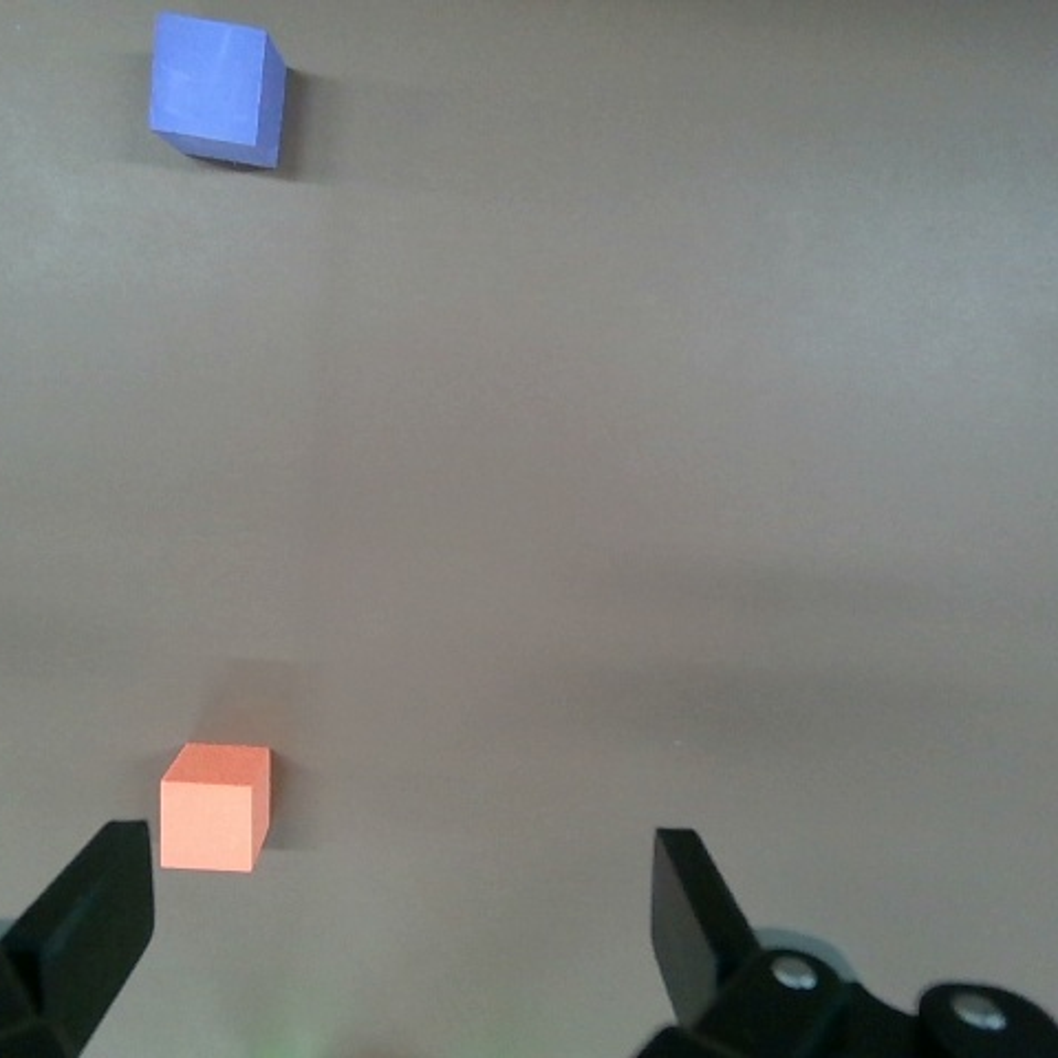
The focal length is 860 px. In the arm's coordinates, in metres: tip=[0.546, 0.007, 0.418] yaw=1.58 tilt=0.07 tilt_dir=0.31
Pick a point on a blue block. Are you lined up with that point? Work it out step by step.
Blue block: at (219, 71)
Spot straight below the gripper: (430, 505)
Gap right in the picture ~ -0.111 m
Gap up in the picture ~ 0.253 m
Picture right, in the arm's axes = (cos(yaw), sin(yaw)) = (cos(1.58), sin(1.58)) = (-0.009, 1.000)
Picture up, in the arm's axes = (-sin(yaw), cos(yaw)) = (-1.000, -0.009)
Move = gap right * picture right + gap up * picture up = -0.111 * (-0.009, 1.000) + 0.253 * (-1.000, -0.009) = (-0.252, -0.113) m
Goal = tip + move = (0.546, 0.007) + (-0.252, -0.113) = (0.294, -0.106) m
Distance to move = sqrt((-0.252)**2 + (-0.113)**2) = 0.276 m
Lined up (within 0.02 m)? 0.276 >= 0.02, so no
